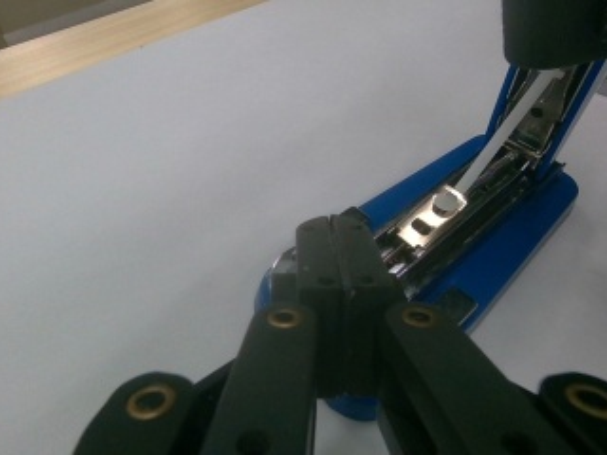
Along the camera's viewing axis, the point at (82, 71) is 22.4 cm out.
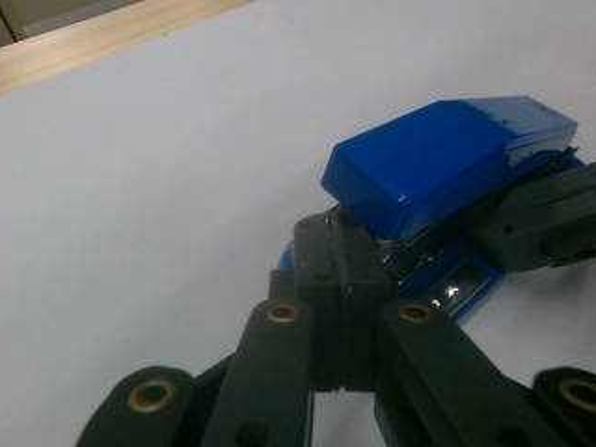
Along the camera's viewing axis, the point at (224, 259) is 14.9 cm out.
